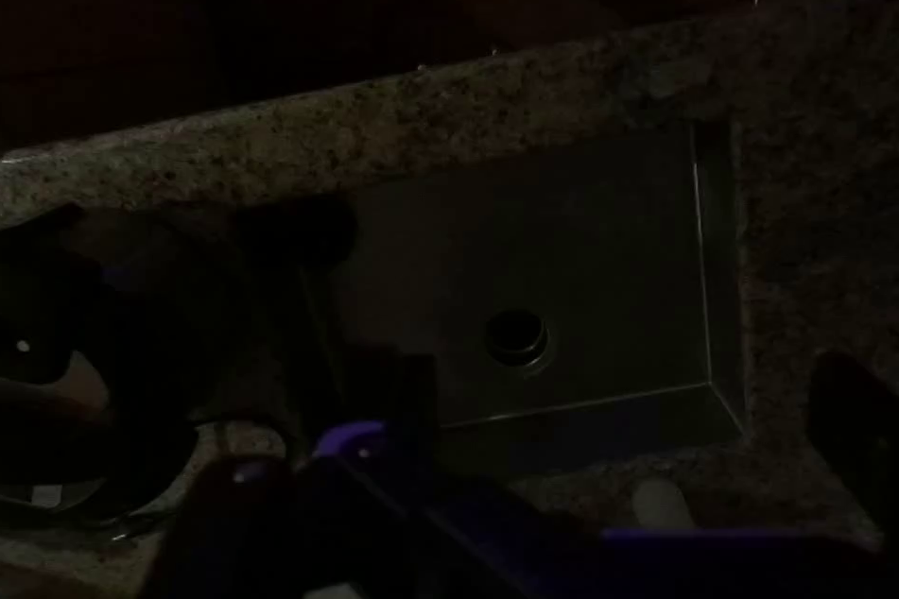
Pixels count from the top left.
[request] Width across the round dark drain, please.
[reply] 8.6 centimetres
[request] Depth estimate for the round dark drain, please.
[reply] 95.2 centimetres
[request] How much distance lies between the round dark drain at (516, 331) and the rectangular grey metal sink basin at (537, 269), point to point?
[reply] 10.2 centimetres
